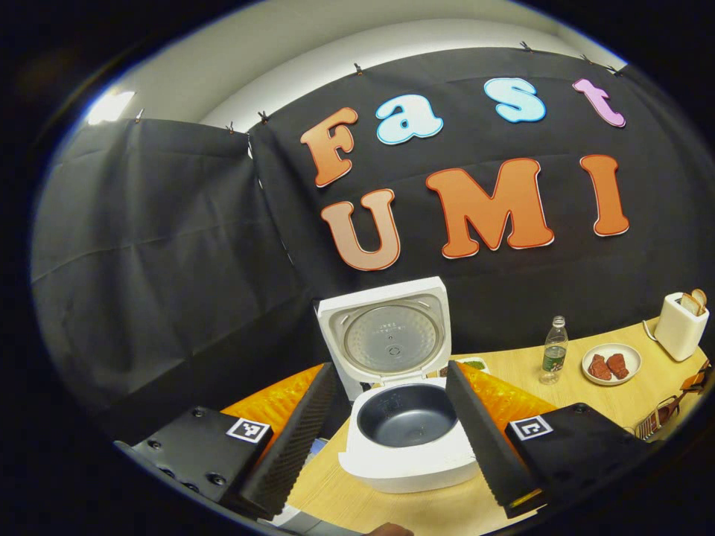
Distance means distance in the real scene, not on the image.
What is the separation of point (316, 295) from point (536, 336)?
0.955 metres

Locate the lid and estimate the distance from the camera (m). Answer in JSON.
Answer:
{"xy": [388, 335], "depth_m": 0.439}

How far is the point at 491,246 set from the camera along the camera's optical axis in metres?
0.607

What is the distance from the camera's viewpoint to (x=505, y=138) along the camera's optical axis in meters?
0.483

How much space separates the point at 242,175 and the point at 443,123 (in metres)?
0.884

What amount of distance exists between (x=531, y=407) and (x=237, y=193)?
3.666 feet

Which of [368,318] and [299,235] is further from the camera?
[299,235]

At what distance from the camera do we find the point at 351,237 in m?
0.905

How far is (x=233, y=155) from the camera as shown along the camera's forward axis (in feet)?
3.022

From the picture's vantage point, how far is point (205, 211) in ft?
2.392

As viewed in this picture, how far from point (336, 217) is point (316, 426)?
2.871ft

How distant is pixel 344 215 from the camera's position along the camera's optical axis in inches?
34.87

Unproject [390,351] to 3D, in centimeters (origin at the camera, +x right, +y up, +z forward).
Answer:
(6.5, -19.6, 45.8)

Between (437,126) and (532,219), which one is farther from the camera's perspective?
(437,126)

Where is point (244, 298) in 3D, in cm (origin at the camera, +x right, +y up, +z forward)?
(-40.2, -11.8, 77.2)

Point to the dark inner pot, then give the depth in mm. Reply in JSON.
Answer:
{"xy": [407, 413], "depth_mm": 478}

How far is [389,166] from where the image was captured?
0.720m

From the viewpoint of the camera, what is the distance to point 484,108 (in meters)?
0.474
